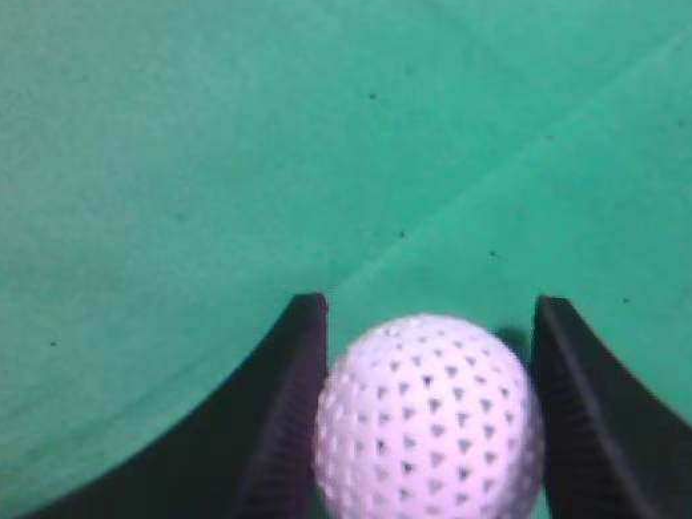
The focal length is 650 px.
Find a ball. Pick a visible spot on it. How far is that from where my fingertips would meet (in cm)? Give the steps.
Where the fingertips would meet: at (435, 350), depth ≈ 12.0 cm
Ball: at (430, 429), depth ≈ 9.5 cm
Ahead = object depth - fingertip depth = 9.5 - 12.0 = -2.5 cm
Right of the fingertips ≈ -0.1 cm
Down from the fingertips ≈ 0.5 cm
Total distance = √(ahead² + right² + down²) = √((-2.5)² + (-0.1)² + 0.5²) = 2.6 cm
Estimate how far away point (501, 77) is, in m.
0.13
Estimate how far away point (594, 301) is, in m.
0.14
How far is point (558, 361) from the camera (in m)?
0.10
